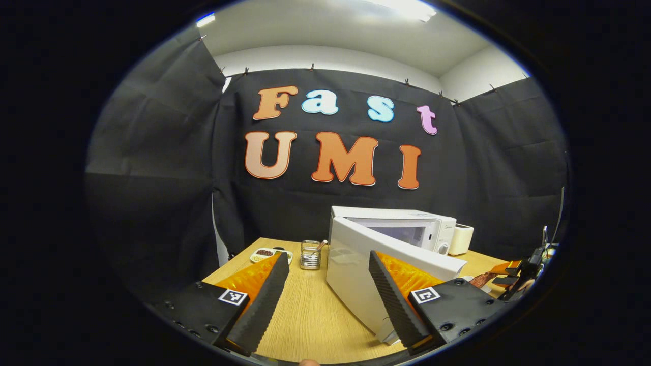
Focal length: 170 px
The camera sees the surface at (x=346, y=223) at a depth of 358 mm.
As for the surface at (x=343, y=74) and the surface at (x=357, y=239), the farther away is the surface at (x=343, y=74).
Looking through the camera, the surface at (x=342, y=69) is about 966 mm away.
The camera's distance to the surface at (x=374, y=102) comes out to 928 mm.
